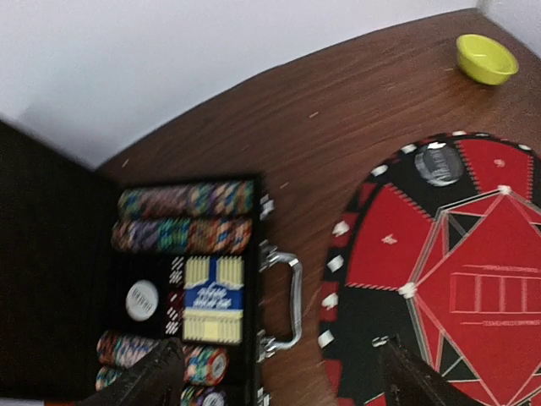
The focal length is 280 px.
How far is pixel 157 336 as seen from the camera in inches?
11.45

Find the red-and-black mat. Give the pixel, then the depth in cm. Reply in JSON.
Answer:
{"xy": [473, 280], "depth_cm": 27.5}

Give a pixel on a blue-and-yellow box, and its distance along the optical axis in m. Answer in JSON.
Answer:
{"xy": [213, 296], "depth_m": 0.290}

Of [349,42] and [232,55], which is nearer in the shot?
[232,55]

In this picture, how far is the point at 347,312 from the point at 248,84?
382mm

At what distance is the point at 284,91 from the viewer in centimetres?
42.7

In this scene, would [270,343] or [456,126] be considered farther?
[456,126]

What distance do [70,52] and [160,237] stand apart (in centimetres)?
28.0

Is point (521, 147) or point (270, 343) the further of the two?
point (521, 147)

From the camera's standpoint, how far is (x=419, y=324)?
26.9cm

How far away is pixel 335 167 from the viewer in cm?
36.1

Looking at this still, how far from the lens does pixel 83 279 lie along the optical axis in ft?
0.955

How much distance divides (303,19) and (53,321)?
56.4cm

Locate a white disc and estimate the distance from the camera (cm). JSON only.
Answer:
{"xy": [142, 299], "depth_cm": 31.7}

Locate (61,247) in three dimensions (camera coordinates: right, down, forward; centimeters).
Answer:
(-26.1, 4.3, 27.2)

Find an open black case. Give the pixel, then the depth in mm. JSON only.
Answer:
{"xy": [254, 255], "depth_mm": 298}

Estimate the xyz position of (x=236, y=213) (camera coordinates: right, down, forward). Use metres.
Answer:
(-0.047, 0.002, 0.316)

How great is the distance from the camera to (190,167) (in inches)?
15.54

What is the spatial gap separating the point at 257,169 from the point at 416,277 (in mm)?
241

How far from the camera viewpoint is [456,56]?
42.1cm

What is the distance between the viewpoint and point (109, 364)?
264mm
